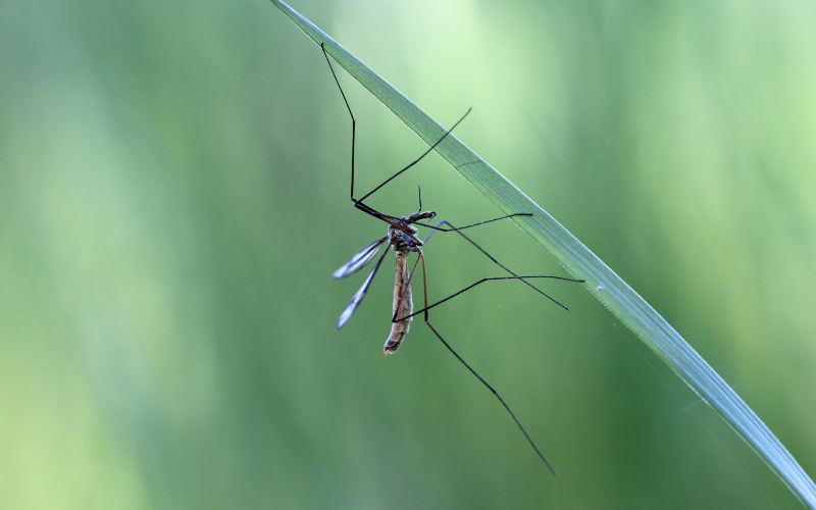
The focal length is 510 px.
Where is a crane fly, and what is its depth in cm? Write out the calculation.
Pixel: (403, 249)
Endpoints: (320, 44), (553, 472)
Size in the image = √((553 − 320)² + (472 − 44)²) = 487 px
Physical size ≈ 5.6 cm
Depth = focal length × physical size ÷ size in the image = 510 × 5.6 ÷ 487 = 5.9 cm
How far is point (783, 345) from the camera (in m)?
0.050
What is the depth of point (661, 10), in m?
0.055
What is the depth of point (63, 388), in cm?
5.9
